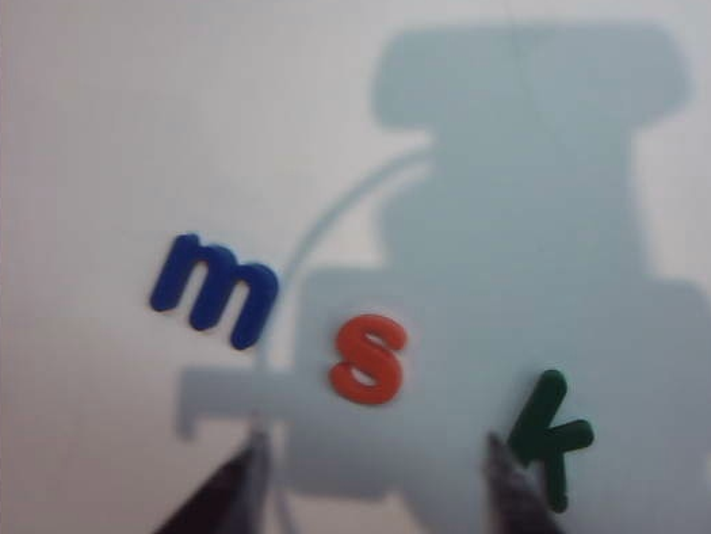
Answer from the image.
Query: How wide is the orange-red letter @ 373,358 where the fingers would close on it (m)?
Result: 0.016 meters
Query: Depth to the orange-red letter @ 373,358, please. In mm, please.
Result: 169 millimeters
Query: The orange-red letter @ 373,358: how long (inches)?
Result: 1.0 inches
